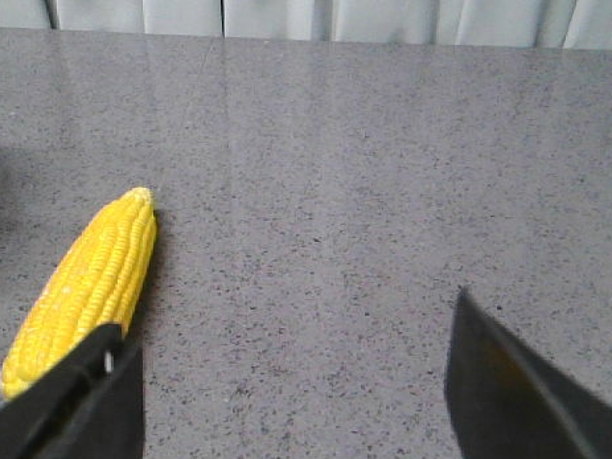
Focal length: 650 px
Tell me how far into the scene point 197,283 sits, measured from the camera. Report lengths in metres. roughly 0.421 m
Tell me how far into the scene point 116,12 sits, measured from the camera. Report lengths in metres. roughly 0.732 m
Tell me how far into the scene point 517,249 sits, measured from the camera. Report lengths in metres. roughly 0.462 m
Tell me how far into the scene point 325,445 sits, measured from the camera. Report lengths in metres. roughly 0.336 m
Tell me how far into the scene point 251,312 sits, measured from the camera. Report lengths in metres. roughly 0.403 m
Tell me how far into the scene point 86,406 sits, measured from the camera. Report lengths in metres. roughly 0.091 m
